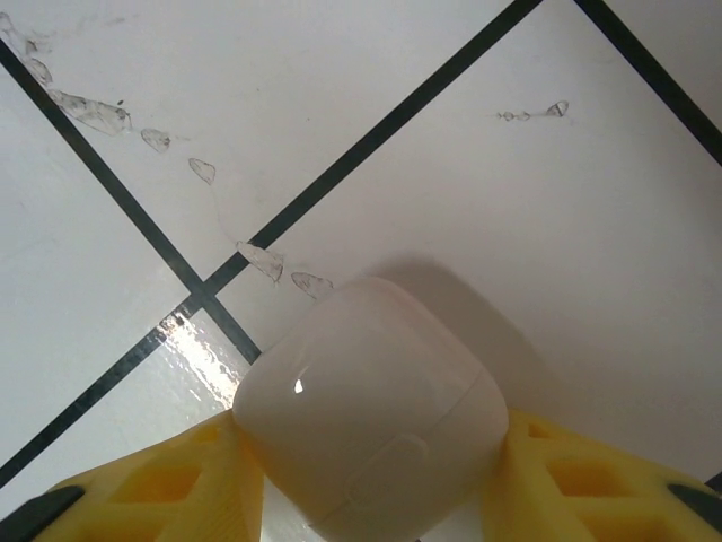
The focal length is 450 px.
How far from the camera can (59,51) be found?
0.101 metres

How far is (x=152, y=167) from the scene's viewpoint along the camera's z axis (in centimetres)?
10.0

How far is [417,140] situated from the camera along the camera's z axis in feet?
0.303

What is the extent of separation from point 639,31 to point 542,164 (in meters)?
0.031

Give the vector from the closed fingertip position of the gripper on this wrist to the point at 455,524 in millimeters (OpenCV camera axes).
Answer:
(19, 20, 3)

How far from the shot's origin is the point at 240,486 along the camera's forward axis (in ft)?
0.234

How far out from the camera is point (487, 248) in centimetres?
9.2

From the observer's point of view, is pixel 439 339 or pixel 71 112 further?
pixel 71 112

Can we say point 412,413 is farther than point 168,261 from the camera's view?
No

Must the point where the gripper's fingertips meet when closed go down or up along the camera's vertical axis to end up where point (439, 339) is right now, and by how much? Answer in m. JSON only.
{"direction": "up", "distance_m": 0.023}

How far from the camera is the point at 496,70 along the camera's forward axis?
9.0 centimetres

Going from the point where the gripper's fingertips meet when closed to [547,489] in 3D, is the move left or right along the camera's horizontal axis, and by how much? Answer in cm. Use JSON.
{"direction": "right", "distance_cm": 2.4}

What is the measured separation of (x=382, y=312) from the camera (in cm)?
8.1

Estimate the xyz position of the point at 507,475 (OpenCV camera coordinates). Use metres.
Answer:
(0.022, 0.030, 0.065)

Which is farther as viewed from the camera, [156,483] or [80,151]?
[80,151]

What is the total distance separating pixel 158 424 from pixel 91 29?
0.299 feet

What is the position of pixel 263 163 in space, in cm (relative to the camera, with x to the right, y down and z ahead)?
(-2.1, -2.4, 9.7)

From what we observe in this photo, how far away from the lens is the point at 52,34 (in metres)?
0.101

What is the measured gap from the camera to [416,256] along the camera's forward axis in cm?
9.4

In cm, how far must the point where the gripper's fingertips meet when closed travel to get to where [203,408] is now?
3.9

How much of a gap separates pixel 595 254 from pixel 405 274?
1.52 inches

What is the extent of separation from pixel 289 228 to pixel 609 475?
0.240 feet

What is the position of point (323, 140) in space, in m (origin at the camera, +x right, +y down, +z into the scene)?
(-0.008, -0.029, 0.095)

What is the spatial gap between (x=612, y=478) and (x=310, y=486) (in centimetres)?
4.9

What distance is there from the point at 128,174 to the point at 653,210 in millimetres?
112
